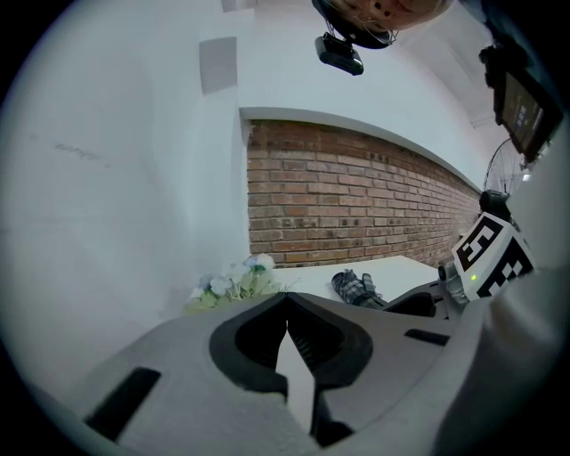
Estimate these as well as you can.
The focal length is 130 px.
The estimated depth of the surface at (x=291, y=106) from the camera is 46 cm.
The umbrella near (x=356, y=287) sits 24 cm from the camera.
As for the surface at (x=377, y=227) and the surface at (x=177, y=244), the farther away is the surface at (x=377, y=227).
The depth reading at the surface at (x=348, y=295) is 25 cm.
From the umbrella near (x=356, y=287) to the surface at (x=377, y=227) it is 65 cm.
